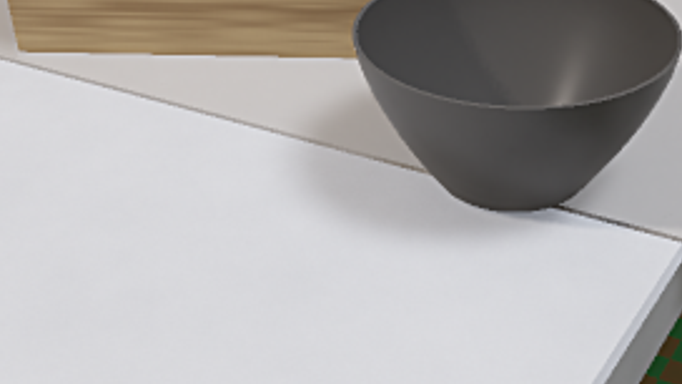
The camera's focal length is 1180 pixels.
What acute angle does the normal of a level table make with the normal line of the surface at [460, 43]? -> 63 deg
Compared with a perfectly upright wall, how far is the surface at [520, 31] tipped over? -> 26 deg
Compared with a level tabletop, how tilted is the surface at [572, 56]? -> 62 deg
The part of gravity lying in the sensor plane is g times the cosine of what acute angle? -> 33 deg
